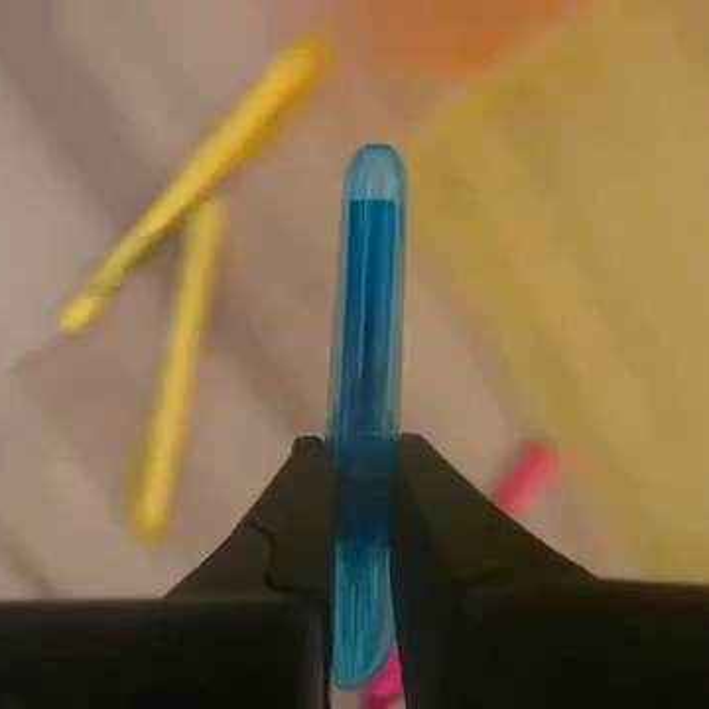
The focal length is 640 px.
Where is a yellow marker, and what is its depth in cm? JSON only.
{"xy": [243, 134], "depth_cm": 22.0}
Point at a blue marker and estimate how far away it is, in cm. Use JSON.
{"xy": [365, 385], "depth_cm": 10.5}
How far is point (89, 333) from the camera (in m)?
0.245
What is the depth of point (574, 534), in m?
0.264
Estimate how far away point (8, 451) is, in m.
0.258
